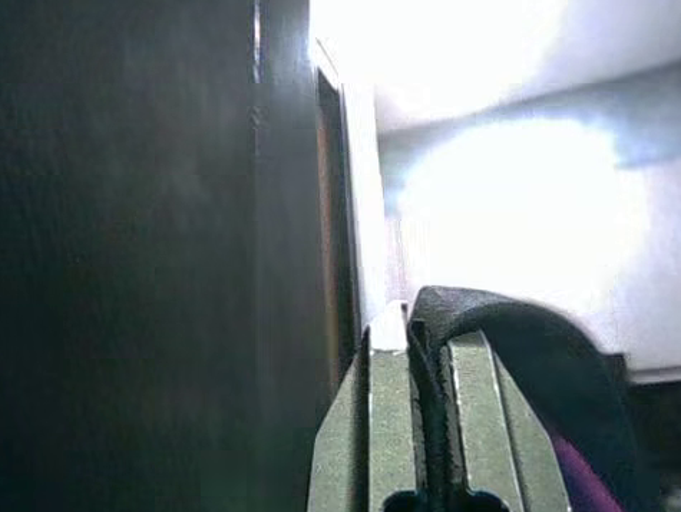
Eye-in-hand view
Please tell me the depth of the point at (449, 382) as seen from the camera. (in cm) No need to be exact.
8
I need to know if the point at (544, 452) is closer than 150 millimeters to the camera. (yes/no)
Yes
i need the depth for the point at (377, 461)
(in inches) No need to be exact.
3
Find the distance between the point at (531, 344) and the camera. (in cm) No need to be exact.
12
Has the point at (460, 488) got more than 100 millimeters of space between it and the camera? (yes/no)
No
